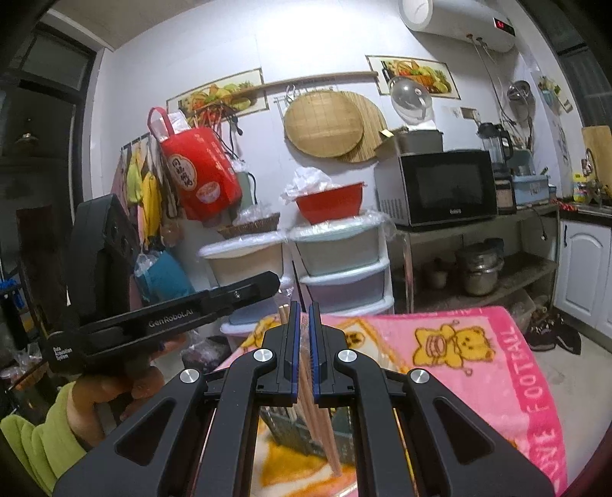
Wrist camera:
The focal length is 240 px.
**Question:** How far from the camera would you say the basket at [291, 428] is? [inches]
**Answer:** approximately 10.7 inches

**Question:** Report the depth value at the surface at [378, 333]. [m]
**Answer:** approximately 0.613 metres

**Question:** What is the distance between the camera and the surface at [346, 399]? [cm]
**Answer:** approximately 6.4 centimetres

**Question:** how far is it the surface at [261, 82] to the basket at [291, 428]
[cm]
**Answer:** approximately 139.7 centimetres

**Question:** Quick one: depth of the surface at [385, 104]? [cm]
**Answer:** approximately 103.1 centimetres

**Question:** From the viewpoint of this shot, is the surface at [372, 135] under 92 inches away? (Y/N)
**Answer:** Y

